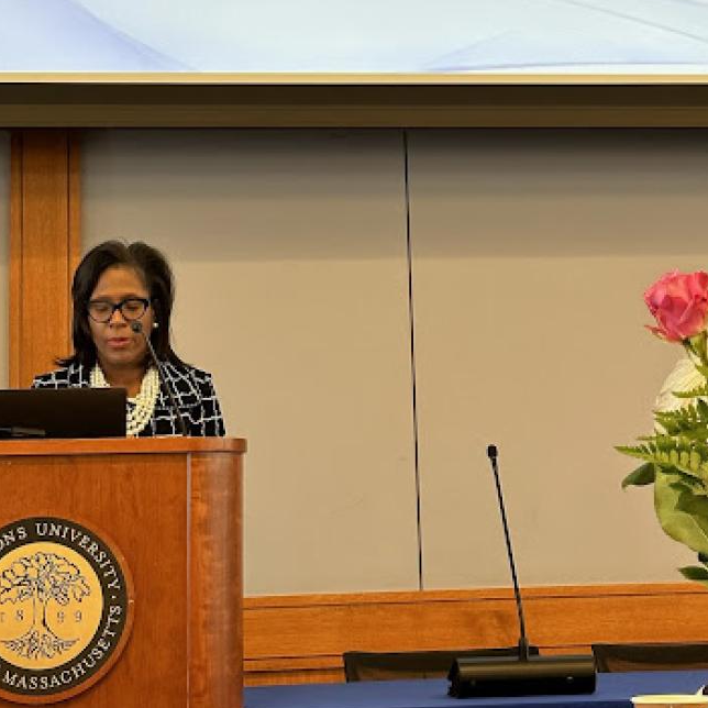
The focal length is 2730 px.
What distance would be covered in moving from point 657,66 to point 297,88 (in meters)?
1.14

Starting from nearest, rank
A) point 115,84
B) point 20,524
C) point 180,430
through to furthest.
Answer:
point 20,524 < point 180,430 < point 115,84

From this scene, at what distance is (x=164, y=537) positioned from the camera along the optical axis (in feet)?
15.5

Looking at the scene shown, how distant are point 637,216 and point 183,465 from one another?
439 centimetres

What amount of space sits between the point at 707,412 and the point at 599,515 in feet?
21.4

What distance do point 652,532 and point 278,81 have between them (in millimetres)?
1886

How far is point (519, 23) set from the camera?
8.39m

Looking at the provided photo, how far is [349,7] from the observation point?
8.32 meters

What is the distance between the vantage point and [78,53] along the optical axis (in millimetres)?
8168

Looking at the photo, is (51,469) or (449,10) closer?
(51,469)

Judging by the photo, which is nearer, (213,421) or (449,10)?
(213,421)

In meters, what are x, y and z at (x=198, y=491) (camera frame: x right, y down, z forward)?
(-0.27, 0.24, 4.80)

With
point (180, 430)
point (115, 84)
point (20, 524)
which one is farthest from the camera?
point (115, 84)

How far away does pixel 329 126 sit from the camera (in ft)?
27.7

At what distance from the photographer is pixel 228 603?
4901mm

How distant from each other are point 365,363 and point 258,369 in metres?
0.34

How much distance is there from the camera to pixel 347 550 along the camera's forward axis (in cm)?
853

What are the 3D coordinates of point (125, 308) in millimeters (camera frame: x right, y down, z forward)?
(-514, -103, 6163)

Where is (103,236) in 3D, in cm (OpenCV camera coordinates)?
(-79, -37, 863)

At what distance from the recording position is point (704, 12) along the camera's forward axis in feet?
27.9

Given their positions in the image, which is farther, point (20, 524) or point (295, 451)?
point (295, 451)

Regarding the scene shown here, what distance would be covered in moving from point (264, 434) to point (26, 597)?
13.5 feet

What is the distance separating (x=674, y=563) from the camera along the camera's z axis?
28.3 ft
